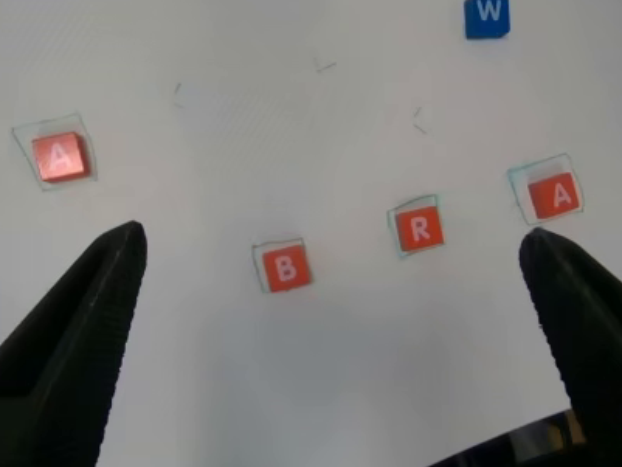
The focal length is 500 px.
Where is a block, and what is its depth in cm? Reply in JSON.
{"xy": [490, 16], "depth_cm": 38.3}
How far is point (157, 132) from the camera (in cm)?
36.7
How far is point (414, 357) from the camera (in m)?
0.399
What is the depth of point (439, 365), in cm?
40.2
